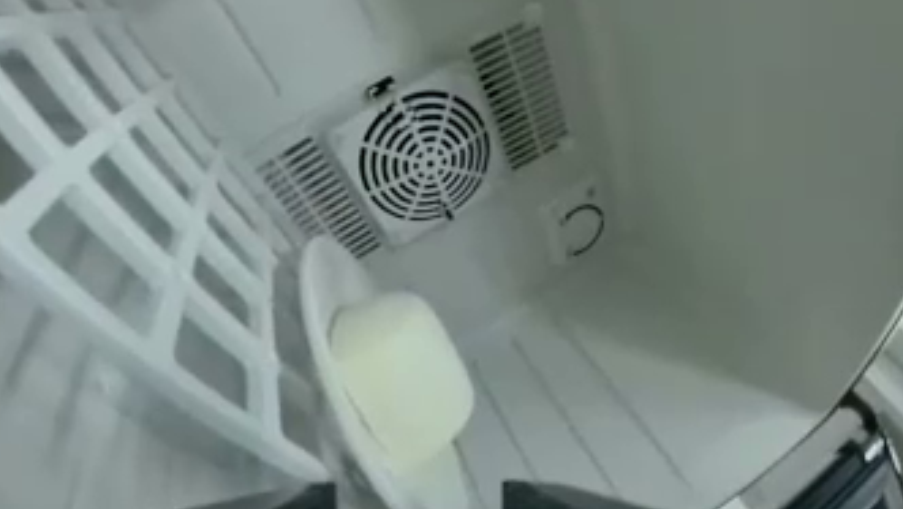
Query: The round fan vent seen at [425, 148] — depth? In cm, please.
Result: It's 22.3 centimetres away.
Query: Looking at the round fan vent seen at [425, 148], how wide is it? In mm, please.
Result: 78 millimetres
